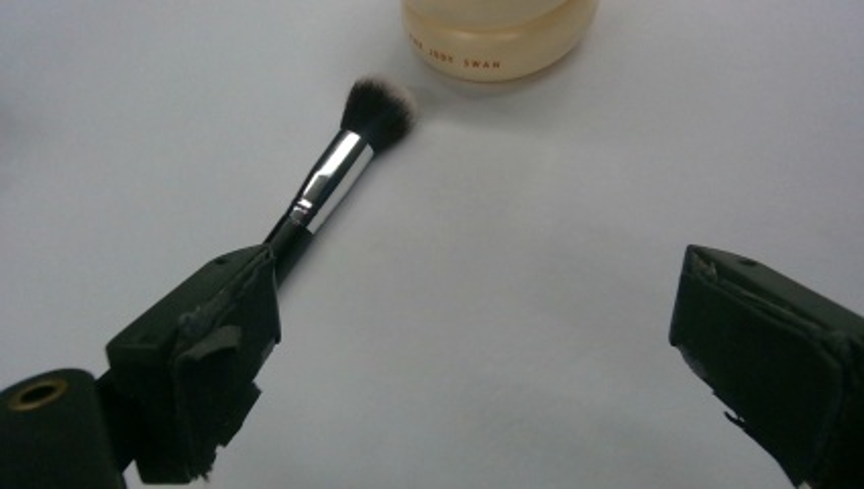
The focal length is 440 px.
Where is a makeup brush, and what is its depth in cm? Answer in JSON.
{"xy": [380, 115], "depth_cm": 21.4}
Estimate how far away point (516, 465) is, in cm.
16.1
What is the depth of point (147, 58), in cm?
30.2
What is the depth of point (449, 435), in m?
0.169
